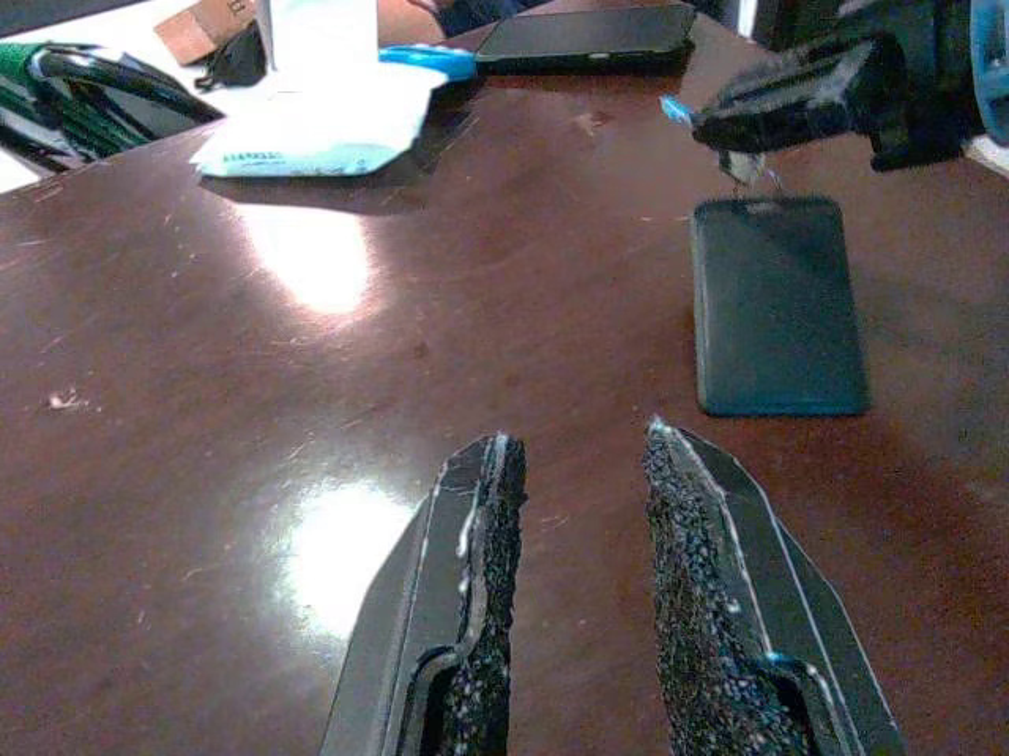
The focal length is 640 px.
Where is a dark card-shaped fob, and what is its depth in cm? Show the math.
Pixel: (778, 304)
Endpoints: (694, 310), (855, 303)
Size in pixels = sqrt((855 - 694)^2 + (310 - 303)^2) = 161 px
Physical size ≈ 6.4 cm
Depth = focal length * physical size / size in pixels = 640 * 6.4 / 161 = 25.4 cm
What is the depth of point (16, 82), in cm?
59.8
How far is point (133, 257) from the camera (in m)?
0.400
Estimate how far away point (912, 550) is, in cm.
20.9
